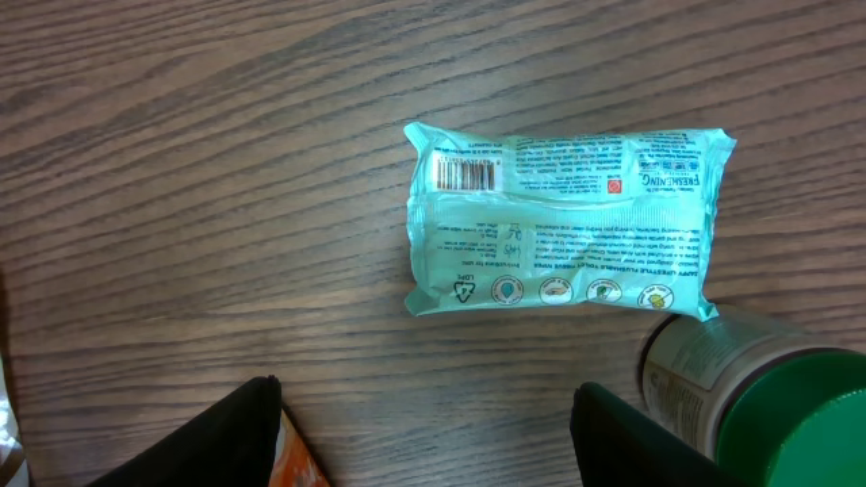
* **remaining stroke from the jaw tips to the barcode:** 10.3cm.
* **the barcode left/right of gripper:** Right.
* **alignment offset from the tool axis to the teal packet:** 5.1cm to the right; 0.6cm up.
